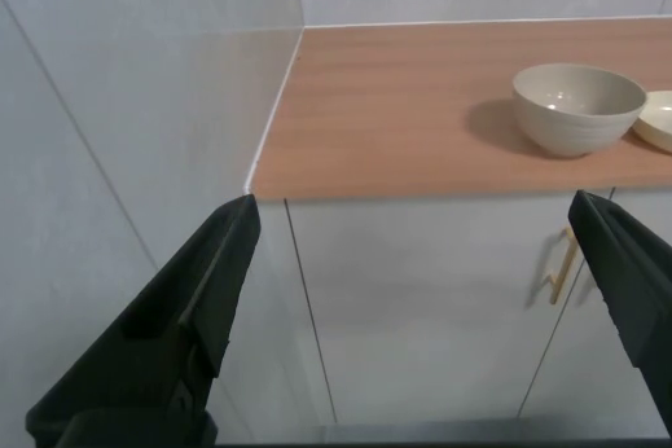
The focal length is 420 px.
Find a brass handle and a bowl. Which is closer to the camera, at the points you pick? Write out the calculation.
Brass handle: at (556, 280), depth ≈ 59.4 cm
Bowl: at (578, 102), depth ≈ 53.6 cm
Depths: 53.6 < 59.4
Closer: bowl
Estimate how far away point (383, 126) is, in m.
0.547
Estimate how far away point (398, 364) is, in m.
0.755
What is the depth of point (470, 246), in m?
0.548
